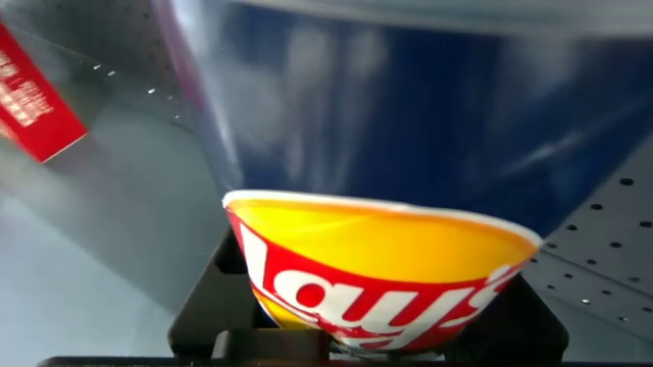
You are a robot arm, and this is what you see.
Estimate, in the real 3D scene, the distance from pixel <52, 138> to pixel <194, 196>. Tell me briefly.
Around 19.1 cm.
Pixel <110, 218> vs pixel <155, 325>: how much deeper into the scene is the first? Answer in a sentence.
It's 7.1 cm farther away.
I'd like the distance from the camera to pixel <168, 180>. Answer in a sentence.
Its depth is about 38.9 cm.
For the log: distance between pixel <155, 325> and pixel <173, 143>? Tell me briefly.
Around 22.1 cm, point to point.
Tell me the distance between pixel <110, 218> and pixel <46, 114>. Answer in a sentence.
They're about 14.3 cm apart.
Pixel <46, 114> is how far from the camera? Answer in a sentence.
Its depth is about 37.5 cm.
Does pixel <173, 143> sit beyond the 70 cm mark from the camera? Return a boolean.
false
